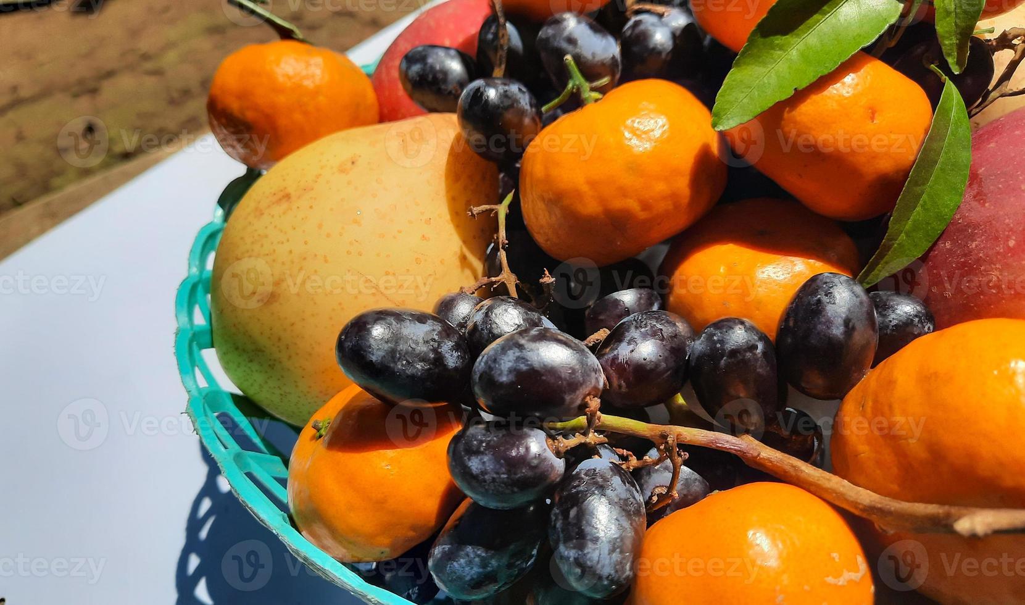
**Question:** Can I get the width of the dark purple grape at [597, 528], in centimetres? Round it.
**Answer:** 2 centimetres

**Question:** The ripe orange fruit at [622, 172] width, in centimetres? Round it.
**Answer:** 5 centimetres

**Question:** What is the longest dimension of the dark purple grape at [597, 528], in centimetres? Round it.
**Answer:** 3 centimetres

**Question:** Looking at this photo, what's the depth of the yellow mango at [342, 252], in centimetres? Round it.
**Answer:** 27 centimetres

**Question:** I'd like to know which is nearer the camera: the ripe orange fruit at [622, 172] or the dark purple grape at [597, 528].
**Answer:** The dark purple grape

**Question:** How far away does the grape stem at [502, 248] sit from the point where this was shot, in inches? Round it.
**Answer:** 10 inches

